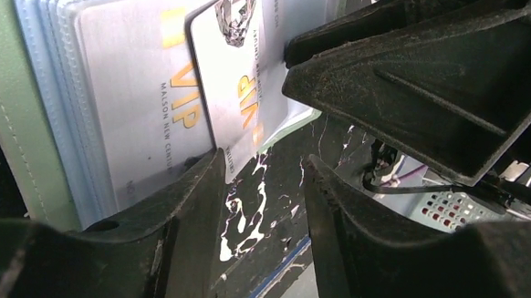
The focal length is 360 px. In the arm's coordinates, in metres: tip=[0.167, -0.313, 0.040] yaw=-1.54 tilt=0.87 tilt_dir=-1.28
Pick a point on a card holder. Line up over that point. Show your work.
Card holder: pixel (17, 76)
Where the gripper would land: (235, 142)
Gap right in the picture ≈ -0.063 m
Gap up in the picture ≈ 0.062 m
Picture right, in the arm's axes = (cos(yaw), sin(yaw)) = (cos(-1.54), sin(-1.54)) = (0.031, -1.000)
Picture up, in the arm's axes = (-sin(yaw), cos(yaw)) = (1.000, 0.031)
Move = gap right × picture right + gap up × picture up = -0.063 × (0.031, -1.000) + 0.062 × (1.000, 0.031) = (0.060, 0.065) m
Target = tip + move = (0.167, -0.313) + (0.060, 0.065) = (0.227, -0.248) m
Distance to move = √(0.060² + 0.065²) = 0.088 m
Lined up already (within 0.02 m)? 0.088 ≥ 0.02, so no
